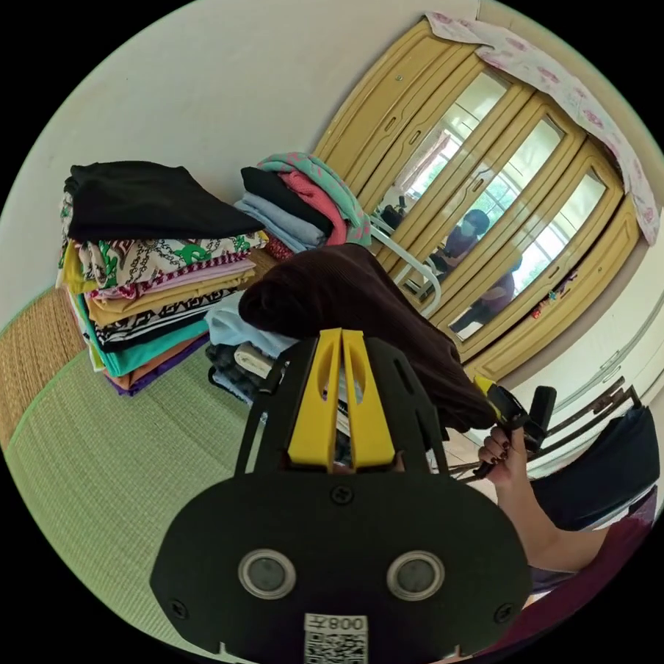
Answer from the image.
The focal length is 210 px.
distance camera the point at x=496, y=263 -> Roughly 39.2 in from the viewpoint.
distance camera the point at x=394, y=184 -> Roughly 40.1 in from the viewpoint.
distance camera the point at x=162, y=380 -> Roughly 15.1 in from the viewpoint.
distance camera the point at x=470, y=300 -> Roughly 46.5 in from the viewpoint.
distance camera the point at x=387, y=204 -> Roughly 43.4 in from the viewpoint.
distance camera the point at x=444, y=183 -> Roughly 35.5 in from the viewpoint.
